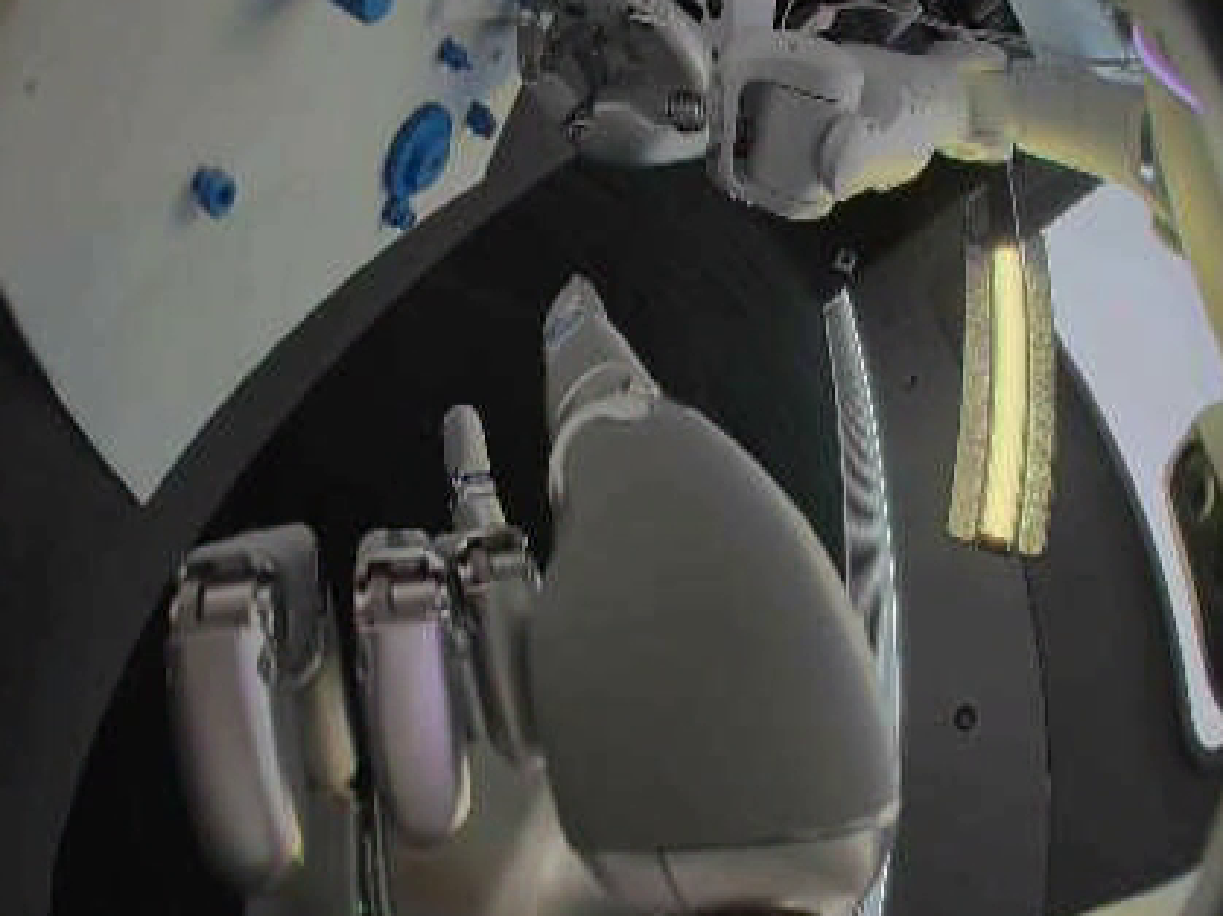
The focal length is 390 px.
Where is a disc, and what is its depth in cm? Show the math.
Pixel: (415, 158)
Endpoints: (399, 194), (442, 108)
Size in the image = sqrt((442 - 399)^2 + (194 - 108)^2) = 96 px
Real size: about 5.8 cm
Depth = focal length * real size / size in the image = 390 * 5.8 / 96 = 23.6 cm
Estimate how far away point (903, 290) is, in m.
1.700
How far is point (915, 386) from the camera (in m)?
1.454
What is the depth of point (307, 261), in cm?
20.4
